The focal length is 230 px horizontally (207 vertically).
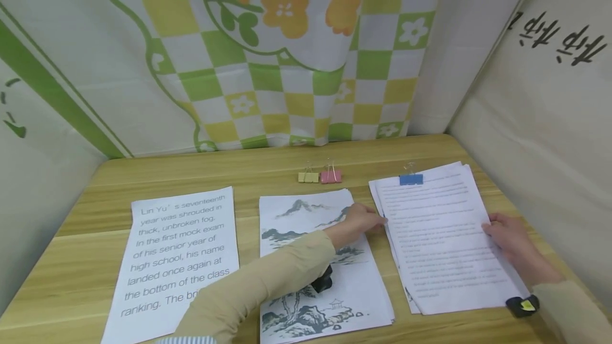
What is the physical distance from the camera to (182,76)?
484mm

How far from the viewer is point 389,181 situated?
549 mm

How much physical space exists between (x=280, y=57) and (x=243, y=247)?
1.426ft

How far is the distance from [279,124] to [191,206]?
0.311 m

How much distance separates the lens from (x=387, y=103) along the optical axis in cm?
60.4

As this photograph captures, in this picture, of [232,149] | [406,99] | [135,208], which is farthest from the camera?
[232,149]

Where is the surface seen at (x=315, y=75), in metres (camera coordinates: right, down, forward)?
(0.005, -0.228, 0.499)

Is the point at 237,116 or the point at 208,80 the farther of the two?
the point at 237,116

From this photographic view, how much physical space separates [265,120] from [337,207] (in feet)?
1.045

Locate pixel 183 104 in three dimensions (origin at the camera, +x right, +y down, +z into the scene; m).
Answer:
(-0.294, -0.168, 0.533)

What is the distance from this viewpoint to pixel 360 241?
1.564 ft

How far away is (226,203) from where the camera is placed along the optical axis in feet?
1.757

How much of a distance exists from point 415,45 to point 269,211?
502 mm

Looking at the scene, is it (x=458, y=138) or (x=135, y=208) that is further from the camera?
(x=458, y=138)

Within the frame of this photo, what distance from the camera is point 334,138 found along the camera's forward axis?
2.358 feet

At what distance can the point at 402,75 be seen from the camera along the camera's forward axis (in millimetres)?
544

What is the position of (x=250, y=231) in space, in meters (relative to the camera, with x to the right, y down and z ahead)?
(-0.132, 0.138, 0.488)

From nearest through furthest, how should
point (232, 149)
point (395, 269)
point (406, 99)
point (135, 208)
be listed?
point (395, 269)
point (135, 208)
point (406, 99)
point (232, 149)

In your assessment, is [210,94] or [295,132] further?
[295,132]

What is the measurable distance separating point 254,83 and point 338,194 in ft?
1.145

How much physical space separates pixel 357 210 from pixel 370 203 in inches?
4.67

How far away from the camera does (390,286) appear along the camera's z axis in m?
0.419

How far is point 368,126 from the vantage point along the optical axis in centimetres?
67.2
